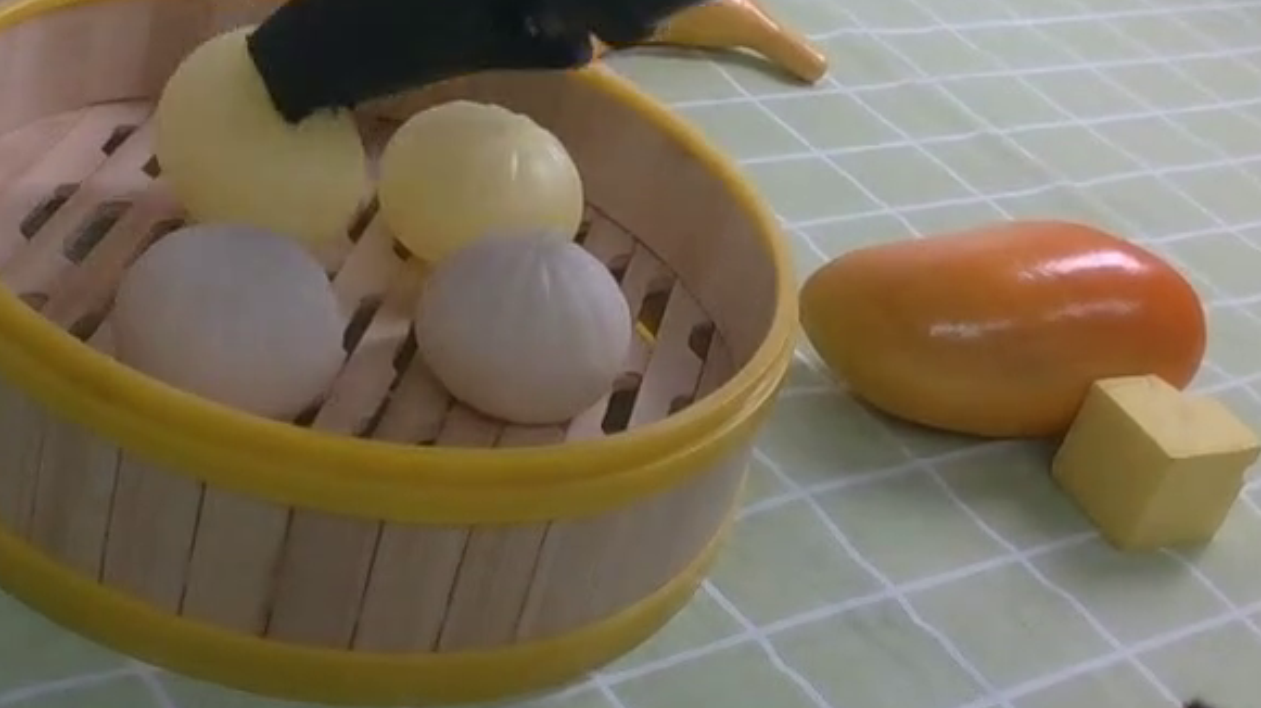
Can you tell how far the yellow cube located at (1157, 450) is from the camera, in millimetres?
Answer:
Around 533 mm.
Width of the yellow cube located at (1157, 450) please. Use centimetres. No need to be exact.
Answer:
I'd estimate 5 cm.
